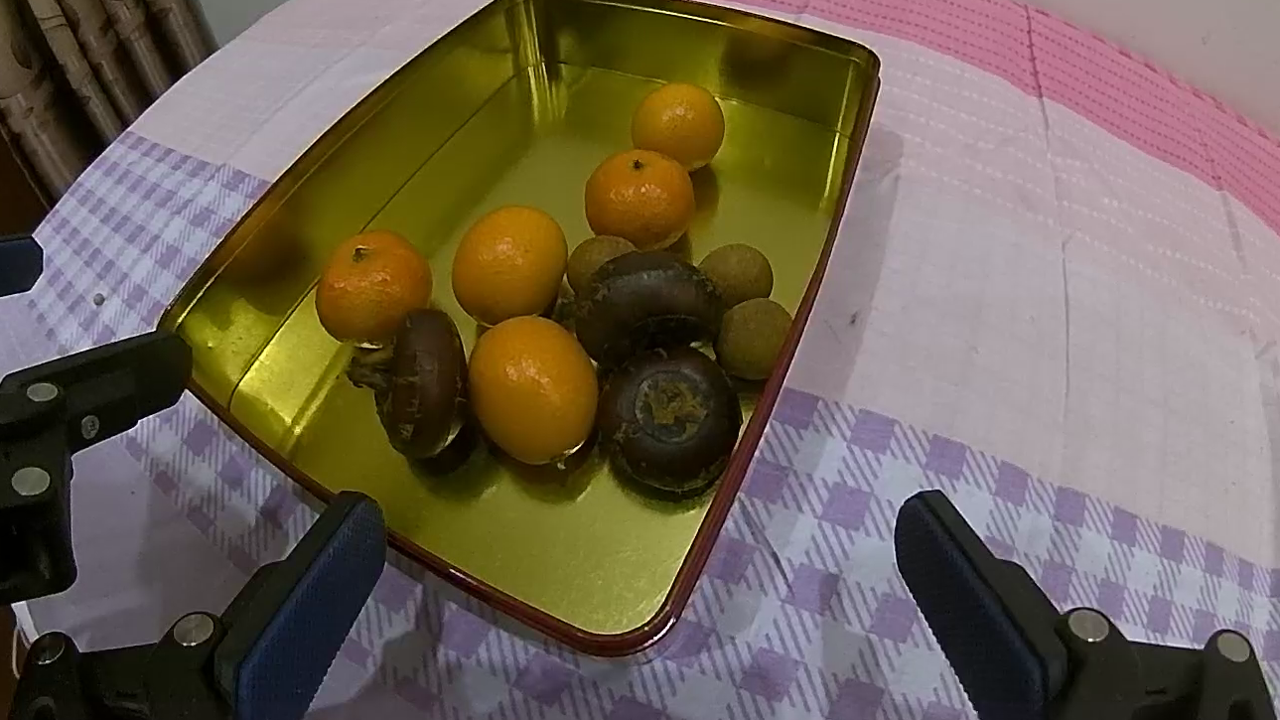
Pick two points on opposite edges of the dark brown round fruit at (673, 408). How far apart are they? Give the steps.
Physical size ≈ 3.9 cm
Edges: (637, 481), (701, 354)
Apparent size = √((701 − 637)² + (481 − 354)²) = 142 px
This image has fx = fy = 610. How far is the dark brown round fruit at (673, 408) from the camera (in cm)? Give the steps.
Distance from the camera = focal length × physical size / apparent size = 610 × 3.9 / 142 = 16.8 cm
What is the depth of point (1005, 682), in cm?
6.2
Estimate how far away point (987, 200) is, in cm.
23.7
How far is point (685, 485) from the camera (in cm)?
15.9
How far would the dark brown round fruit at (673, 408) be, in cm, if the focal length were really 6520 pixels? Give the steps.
Distance from the camera = focal length × physical size / apparent size = 6520 × 3.9 / 142 = 179.1 cm
